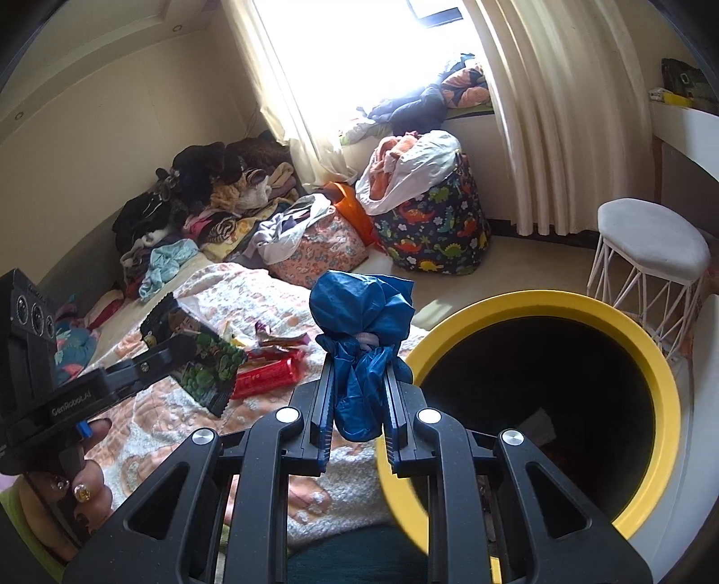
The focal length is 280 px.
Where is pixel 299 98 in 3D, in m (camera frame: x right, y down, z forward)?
(-0.360, -1.195, 1.339)

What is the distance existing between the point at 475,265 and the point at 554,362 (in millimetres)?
984

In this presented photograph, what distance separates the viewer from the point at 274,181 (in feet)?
5.51

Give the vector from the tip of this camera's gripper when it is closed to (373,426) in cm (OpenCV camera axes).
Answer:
(0.5, 1.4, -3.2)

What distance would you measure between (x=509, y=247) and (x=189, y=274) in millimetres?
1507

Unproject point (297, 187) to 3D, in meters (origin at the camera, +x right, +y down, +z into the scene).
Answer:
(-0.423, -0.752, 1.798)

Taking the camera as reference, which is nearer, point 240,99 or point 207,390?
point 207,390

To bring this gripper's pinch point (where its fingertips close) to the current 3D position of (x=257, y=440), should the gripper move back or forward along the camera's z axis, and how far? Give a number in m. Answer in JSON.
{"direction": "back", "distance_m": 0.064}

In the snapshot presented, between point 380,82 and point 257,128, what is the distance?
108.3 centimetres

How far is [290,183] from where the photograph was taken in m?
1.76

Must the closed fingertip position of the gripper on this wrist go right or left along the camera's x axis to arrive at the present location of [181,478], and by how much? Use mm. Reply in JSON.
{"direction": "left", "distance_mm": 48}

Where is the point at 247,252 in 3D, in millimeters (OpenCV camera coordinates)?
(-693, -268, 1616)

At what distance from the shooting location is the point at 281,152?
1.72 m

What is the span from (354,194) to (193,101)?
1.91 meters

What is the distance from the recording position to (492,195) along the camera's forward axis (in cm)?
115.5

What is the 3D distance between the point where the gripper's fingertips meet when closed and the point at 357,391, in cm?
2.8

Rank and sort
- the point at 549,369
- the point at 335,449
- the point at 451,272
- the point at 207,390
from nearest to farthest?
1. the point at 207,390
2. the point at 335,449
3. the point at 549,369
4. the point at 451,272

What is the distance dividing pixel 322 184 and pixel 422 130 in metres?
0.78

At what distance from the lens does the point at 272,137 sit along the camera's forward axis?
1.75 m

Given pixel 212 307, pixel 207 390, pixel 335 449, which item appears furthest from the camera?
pixel 212 307

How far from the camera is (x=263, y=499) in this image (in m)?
0.05

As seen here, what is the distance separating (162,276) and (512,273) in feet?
5.42

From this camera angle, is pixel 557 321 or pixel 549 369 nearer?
pixel 557 321

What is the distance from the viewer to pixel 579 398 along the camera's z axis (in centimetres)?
23.4

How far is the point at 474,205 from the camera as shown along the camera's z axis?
3.509 ft

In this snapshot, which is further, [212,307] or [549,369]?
[212,307]

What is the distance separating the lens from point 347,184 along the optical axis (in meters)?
1.67
